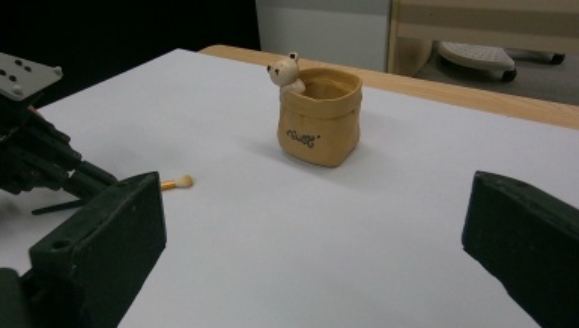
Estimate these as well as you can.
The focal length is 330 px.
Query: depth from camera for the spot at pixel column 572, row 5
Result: Approximately 1075 millimeters.
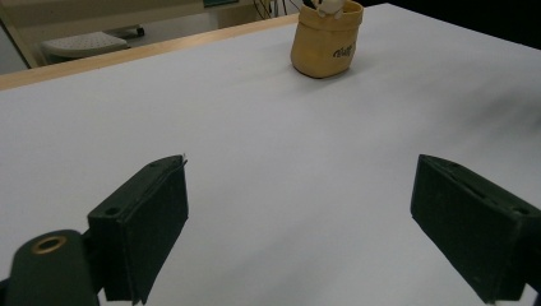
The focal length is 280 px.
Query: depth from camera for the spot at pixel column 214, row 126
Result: Approximately 277 millimeters.
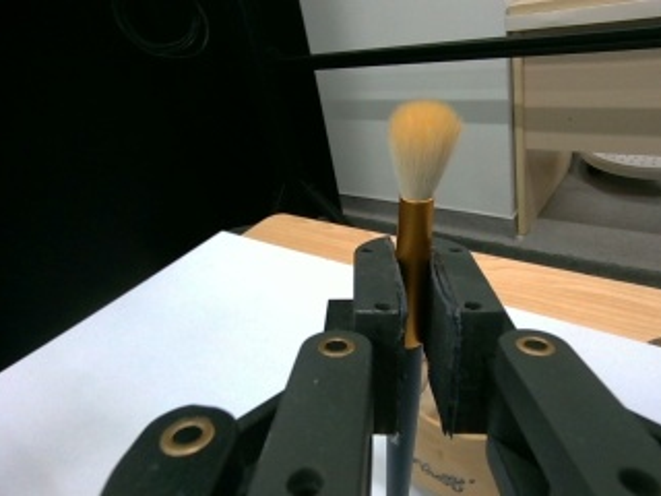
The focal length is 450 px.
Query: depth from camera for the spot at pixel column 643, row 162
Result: Approximately 1549 millimeters.
